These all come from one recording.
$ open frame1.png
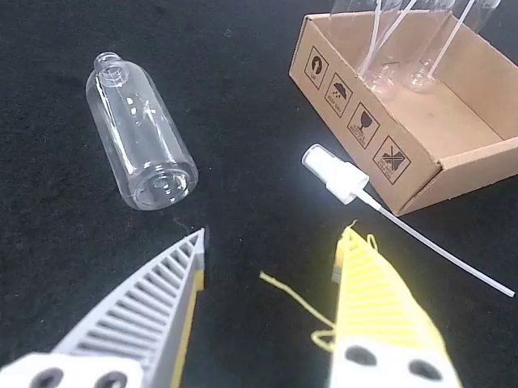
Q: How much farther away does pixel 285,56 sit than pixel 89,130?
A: About 0.092 meters
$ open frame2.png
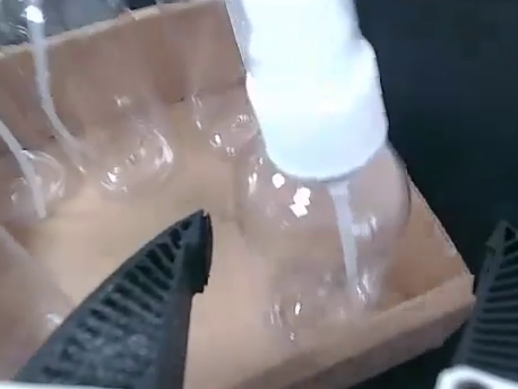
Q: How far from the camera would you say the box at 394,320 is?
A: About 0.145 meters
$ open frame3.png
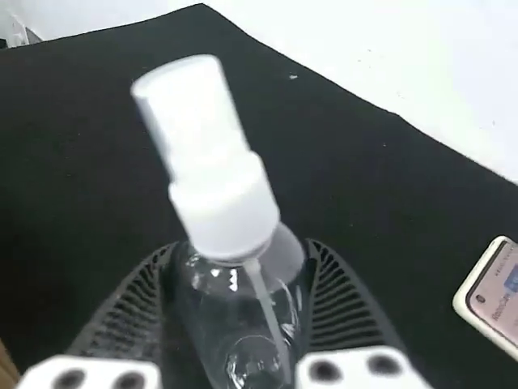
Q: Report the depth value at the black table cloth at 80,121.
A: About 0.256 meters
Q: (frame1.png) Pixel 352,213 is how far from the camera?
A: About 0.238 meters
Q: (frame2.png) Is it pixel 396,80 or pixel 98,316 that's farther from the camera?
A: Pixel 396,80
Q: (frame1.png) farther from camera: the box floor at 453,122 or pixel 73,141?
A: The box floor at 453,122
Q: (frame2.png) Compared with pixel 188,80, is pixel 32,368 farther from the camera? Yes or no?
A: No
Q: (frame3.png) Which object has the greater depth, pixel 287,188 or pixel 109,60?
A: Pixel 109,60
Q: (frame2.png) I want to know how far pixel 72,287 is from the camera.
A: About 0.205 meters
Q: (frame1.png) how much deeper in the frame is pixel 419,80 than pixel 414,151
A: About 0.123 meters
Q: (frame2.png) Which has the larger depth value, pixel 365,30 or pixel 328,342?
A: Pixel 365,30
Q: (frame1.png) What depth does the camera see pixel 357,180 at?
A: About 0.229 meters
